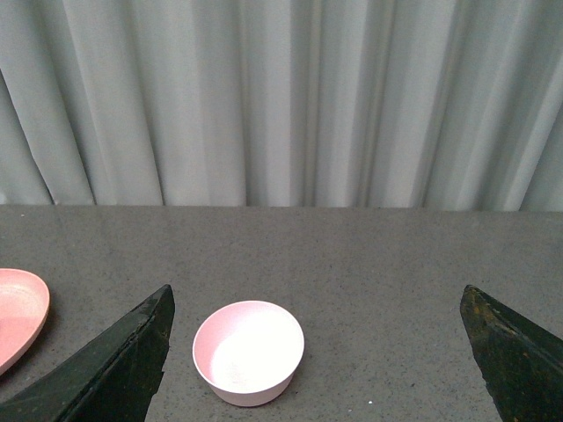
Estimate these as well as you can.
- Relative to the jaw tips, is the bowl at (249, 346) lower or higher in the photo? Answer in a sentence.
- The bowl at (249, 346) is lower in the photo.
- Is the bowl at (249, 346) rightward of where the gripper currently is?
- nope
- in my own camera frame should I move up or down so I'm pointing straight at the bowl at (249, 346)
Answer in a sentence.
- For pointing at the bowl at (249, 346), the required shift in the wrist image is down.
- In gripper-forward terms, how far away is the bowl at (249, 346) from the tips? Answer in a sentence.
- Along where the gripper points, the separation between its tips and the bowl at (249, 346) is 21.7cm.
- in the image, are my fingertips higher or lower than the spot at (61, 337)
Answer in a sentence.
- The fingertips are higher in the image.
